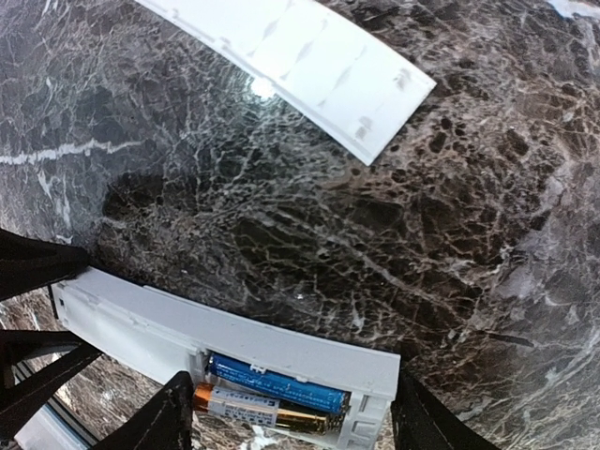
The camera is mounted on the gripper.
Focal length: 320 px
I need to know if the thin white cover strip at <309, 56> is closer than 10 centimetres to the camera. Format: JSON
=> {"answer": true}
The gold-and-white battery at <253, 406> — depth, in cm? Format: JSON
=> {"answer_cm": 9}
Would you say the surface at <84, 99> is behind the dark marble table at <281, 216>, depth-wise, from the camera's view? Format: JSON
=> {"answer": true}
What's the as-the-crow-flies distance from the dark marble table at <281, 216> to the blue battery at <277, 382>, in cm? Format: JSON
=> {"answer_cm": 5}
